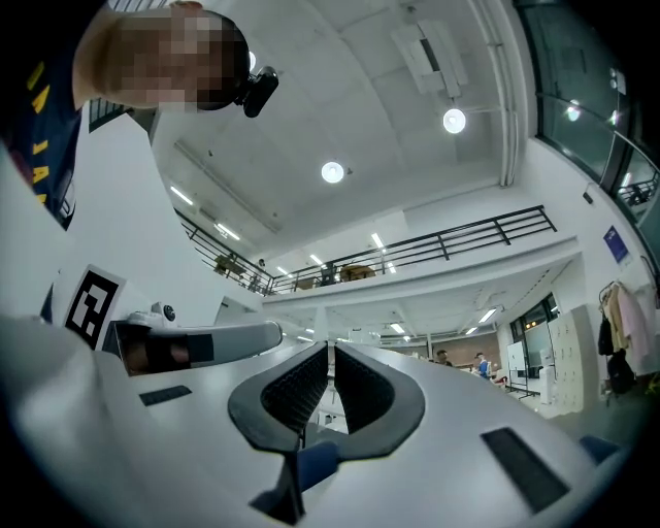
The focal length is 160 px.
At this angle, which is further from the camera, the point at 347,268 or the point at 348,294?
the point at 347,268

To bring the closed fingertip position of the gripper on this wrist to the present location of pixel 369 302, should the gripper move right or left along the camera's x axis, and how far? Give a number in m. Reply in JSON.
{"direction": "right", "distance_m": 0.735}

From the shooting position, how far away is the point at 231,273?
4.442 metres

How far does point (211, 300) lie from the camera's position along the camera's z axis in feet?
7.310

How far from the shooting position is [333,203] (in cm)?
508.9

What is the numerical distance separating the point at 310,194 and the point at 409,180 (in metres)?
3.044

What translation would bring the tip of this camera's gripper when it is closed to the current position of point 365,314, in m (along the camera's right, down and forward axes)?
(0.936, 1.203, 3.992)

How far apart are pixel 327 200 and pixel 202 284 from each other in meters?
4.254

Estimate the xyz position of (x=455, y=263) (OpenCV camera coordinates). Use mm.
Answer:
(2030, -74, 2164)

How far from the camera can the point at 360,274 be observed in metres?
3.689

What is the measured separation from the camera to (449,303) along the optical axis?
2978mm

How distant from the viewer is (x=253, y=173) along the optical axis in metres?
4.256

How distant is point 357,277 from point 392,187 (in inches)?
110.73

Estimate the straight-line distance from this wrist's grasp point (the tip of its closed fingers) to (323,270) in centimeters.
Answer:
415.1

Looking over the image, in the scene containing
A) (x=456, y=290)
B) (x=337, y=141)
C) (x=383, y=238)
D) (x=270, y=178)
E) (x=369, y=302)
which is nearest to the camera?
(x=456, y=290)

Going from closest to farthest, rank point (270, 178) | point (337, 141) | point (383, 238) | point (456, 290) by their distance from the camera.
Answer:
point (456, 290)
point (337, 141)
point (270, 178)
point (383, 238)

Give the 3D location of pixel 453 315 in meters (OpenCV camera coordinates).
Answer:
(3.303, 1.278, 3.507)

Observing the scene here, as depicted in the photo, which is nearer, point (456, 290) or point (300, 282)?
point (456, 290)

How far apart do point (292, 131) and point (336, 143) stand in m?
1.203

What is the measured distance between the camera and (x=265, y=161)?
391.9 centimetres

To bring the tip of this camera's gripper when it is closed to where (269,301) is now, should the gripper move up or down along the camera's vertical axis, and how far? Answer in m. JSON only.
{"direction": "down", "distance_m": 0.951}

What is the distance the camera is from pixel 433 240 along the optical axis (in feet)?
9.423

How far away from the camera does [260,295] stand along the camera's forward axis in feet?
15.180

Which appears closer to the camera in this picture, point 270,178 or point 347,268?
point 347,268

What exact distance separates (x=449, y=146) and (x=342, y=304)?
4.778 meters

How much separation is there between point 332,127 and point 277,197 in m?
2.879

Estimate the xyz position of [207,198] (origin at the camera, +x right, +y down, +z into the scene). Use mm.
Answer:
(-4952, -2787, 4976)
